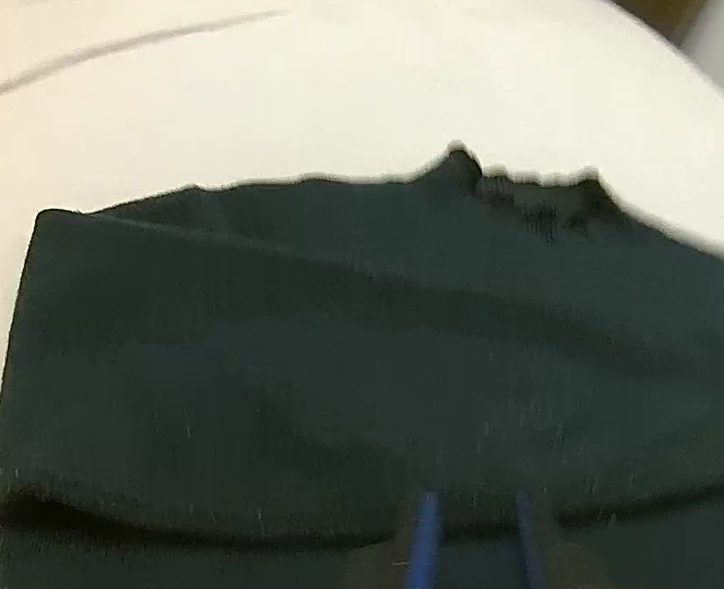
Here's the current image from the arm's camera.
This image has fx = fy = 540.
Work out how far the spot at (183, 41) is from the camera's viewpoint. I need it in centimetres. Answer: Somewhere near 42.2cm.
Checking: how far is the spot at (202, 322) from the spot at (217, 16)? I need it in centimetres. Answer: Best guess: 40.1cm.
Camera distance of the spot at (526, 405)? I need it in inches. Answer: Somewhere near 7.9in.
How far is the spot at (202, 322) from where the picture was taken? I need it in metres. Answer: Looks like 0.205m.
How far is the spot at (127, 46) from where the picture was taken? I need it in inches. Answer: That's 16.0in.
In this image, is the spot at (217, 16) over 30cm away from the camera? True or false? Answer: True.
